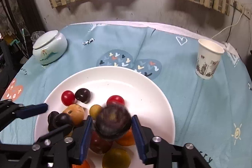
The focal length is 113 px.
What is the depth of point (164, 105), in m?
0.171
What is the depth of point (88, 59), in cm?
31.3
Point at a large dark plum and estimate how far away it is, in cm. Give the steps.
Position in the image: (113, 122)
Edges: (96, 132), (128, 111)
Size in pixels = √((128 − 96)² + (132 − 111)²) = 38 px
Physical size ≈ 3.8 cm
Depth = focal length × physical size ÷ size in pixels = 113 × 3.8 ÷ 38 = 11.3 cm
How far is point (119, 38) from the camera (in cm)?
34.8
